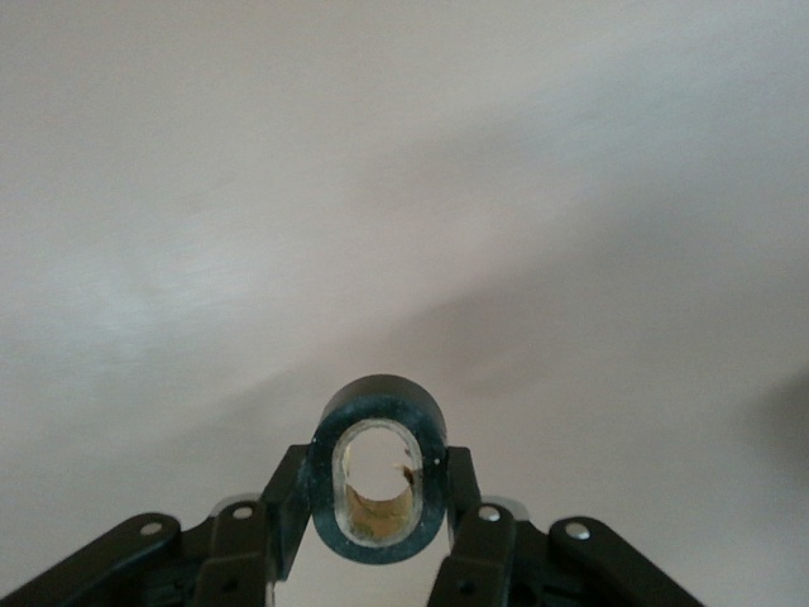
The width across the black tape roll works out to 41 millimeters.
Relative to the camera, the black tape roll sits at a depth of 153 millimeters.
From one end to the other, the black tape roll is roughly 58 millimeters.
